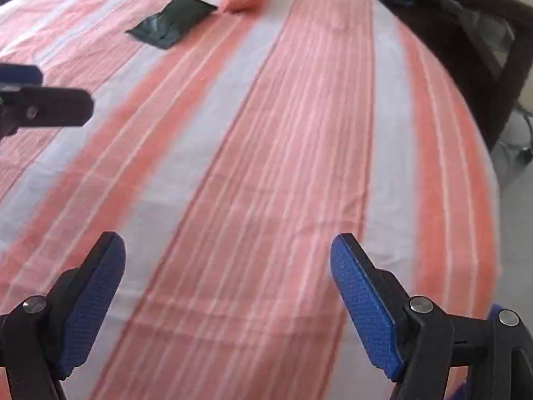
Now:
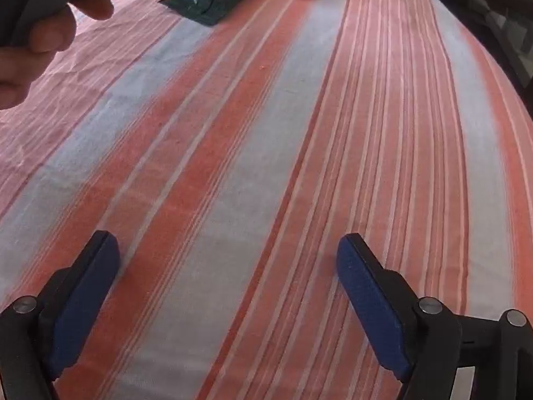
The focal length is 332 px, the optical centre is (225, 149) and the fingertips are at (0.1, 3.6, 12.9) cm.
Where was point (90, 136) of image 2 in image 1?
[68, 139]
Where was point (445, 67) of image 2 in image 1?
[368, 64]
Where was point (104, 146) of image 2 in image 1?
[78, 145]
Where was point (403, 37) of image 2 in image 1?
[332, 42]
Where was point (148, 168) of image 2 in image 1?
[108, 158]
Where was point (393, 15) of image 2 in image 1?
[327, 24]
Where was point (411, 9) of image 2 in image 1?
[346, 16]
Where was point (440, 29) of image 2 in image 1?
[374, 31]
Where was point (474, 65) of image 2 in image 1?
[401, 59]
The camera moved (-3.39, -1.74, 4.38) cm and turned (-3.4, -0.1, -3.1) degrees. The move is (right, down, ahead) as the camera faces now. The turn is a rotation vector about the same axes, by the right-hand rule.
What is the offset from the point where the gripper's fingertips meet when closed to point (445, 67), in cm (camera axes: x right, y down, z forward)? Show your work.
In image 1: (368, 64)
Lens distortion: too large to triangulate
Depth ≈ 18.1 cm
Right of the camera ≈ 14.7 cm
Down from the camera ≈ -5.5 cm
From the fingertips = (right, down, depth) - fingertips = (14.7, -5.5, 18.1) - (0.1, 3.6, 12.9) = (14.6, -9.1, 5.2) cm
Would closing now pinch that exact spot? no
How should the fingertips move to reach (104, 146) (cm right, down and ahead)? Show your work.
In image 1: (78, 145)
Lens distortion: small
With the camera's turn undone = (78, 145) rotated by (3.4, 0.1, 3.1) degrees = (79, 117)
Shift in y = 117 - 146 = -29 px
Pixels from centre = 117 - 149 = -32 px
Depth = (focal length * move down - pixels from centre * move ahead) / shift = (332 * (-1.74) - (-32) * 4.38) / (-29) = (-577.68 - (-140.16)) / (-29) = -437.52 / (-29) = 15.1 cm
Right of the camera ≈ -5.8 cm
Down from the camera ≈ -0.1 cm
From the fingertips = (right, down, depth) - fingertips = (-5.8, -0.1, 15.1) - (0.1, 3.6, 12.9) = (-5.9, -3.7, 2.2) cm
Would closing now pinch that exact spot? no
